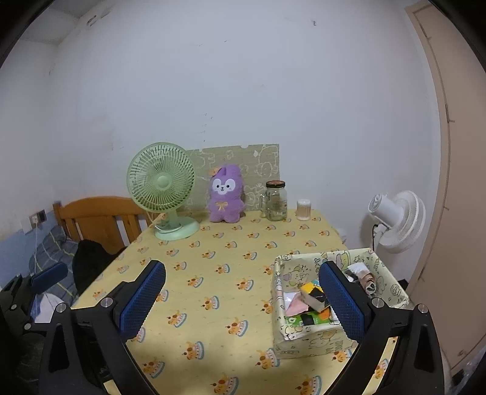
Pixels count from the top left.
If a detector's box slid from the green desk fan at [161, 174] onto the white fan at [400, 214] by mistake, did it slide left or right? Right.
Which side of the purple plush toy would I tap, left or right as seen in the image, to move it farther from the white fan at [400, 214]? Right.
